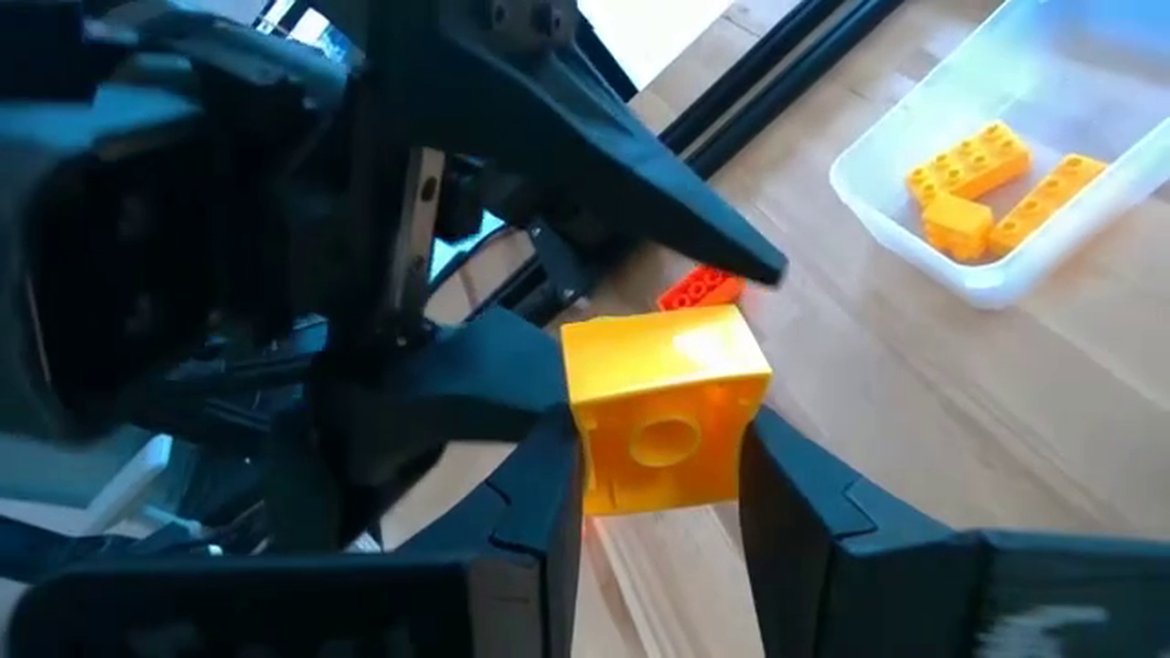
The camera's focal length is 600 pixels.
Which side of the image should the small yellow block at 957,218 move toward to become horizontally centred?
A. left B. right
A.
Is the small orange block at 964,172 narrow enough to fit between the fingers when they open to 2 cm?
A. Yes B. No
B.
To be horizontally centred in the wrist-camera photo, does the small orange block at 964,172 need to move right or left?
A. left B. right
A.
